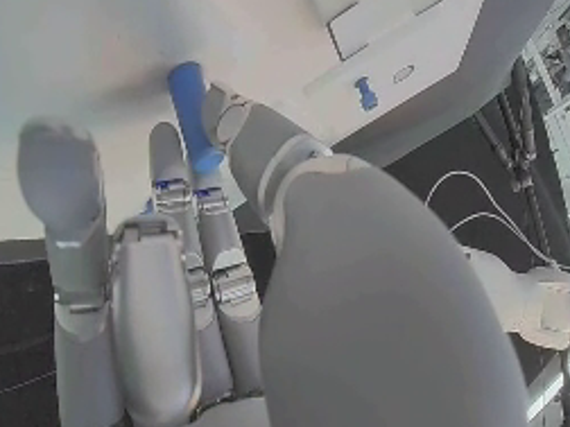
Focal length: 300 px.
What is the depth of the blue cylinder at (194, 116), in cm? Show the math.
Physical span ≈ 4.5 cm
Opposite edges: (181, 63), (209, 173)
Span in pixels = sqrt((209 - 181)^2 + (173 - 63)^2) = 114 px
Distance = focal length * physical span / span in pixels = 300 * 4.5 / 114 = 11.8 cm
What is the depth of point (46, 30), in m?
0.082
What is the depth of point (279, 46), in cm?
15.7
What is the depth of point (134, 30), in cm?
10.7
